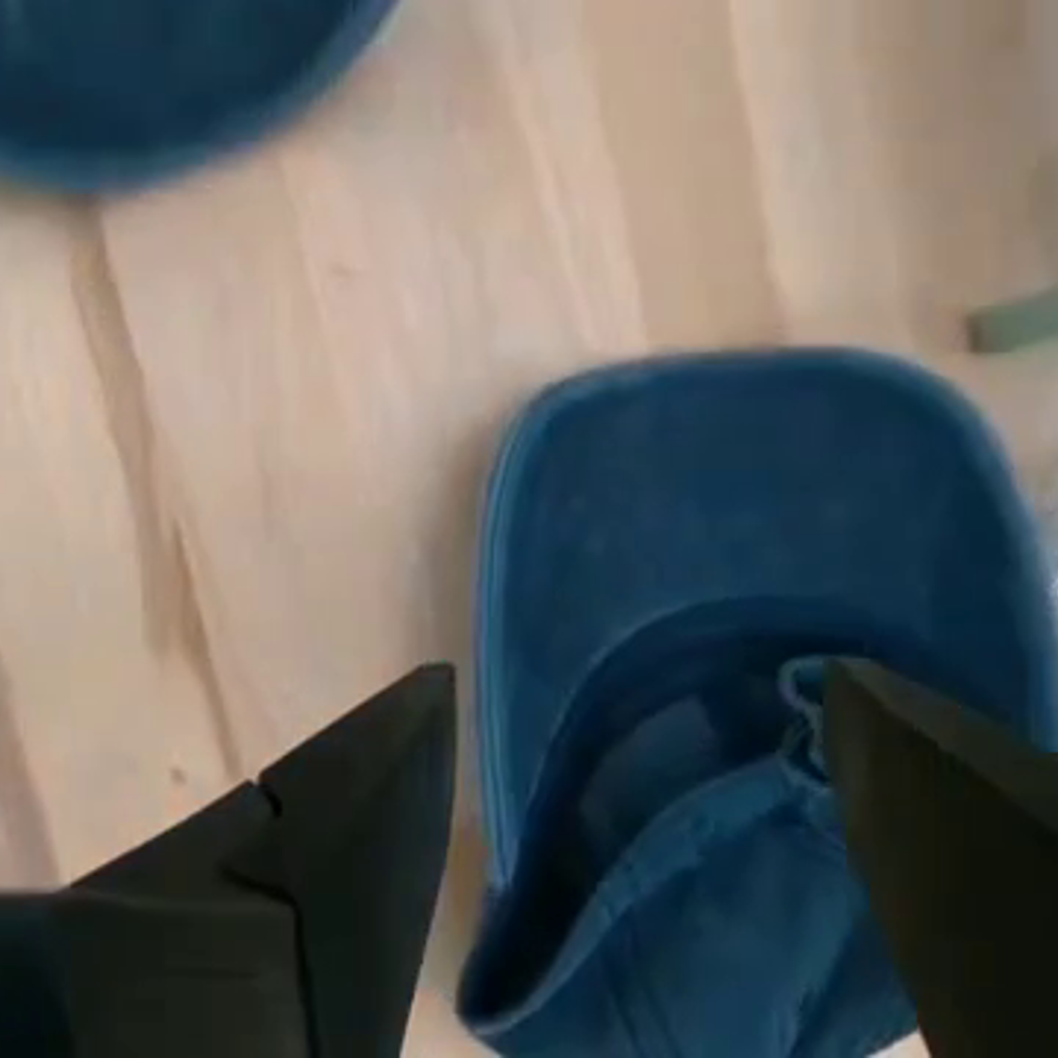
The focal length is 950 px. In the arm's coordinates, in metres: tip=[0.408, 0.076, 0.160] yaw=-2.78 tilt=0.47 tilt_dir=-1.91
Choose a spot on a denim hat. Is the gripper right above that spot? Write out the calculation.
Denim hat: pixel (80, 92)
Where the gripper would land: (403, 595)
Gap right in the picture ~ -0.079 m
Gap up in the picture ~ 0.117 m
Picture right, in the arm's axes = (cos(yaw), sin(yaw)) = (cos(-2.78), sin(-2.78)) = (-0.935, -0.354)
Picture up, in the arm's axes = (-sin(yaw), cos(yaw)) = (0.354, -0.935)
Move = gap right * picture right + gap up * picture up = -0.079 * (-0.935, -0.354) + 0.117 * (0.354, -0.935) = (0.115, -0.081) m
Goal = tip + move = (0.408, 0.076) + (0.115, -0.081) = (0.523, -0.005) m
Length of the move = sqrt(0.115**2 + (-0.081)**2) = 0.141 m
Lined up (within 0.02 m)? 0.141 >= 0.02, so no
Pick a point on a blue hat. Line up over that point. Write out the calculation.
Blue hat: pixel (759, 515)
Where the gripper would land: (403, 595)
Gap right in the picture ~ 0.104 m
Gap up in the picture ~ 0.023 m
Picture right, in the arm's axes = (cos(yaw), sin(yaw)) = (cos(-2.78), sin(-2.78)) = (-0.935, -0.354)
Picture up, in the arm's axes = (-sin(yaw), cos(yaw)) = (0.354, -0.935)
Move = gap right * picture right + gap up * picture up = 0.104 * (-0.935, -0.354) + 0.023 * (0.354, -0.935) = (-0.089, -0.058) m
Goal = tip + move = (0.408, 0.076) + (-0.089, -0.058) = (0.319, 0.018) m
Length of the move = sqrt((-0.089)**2 + (-0.058)**2) = 0.106 m
Lined up already (within 0.02 m)? 0.106 >= 0.02, so no
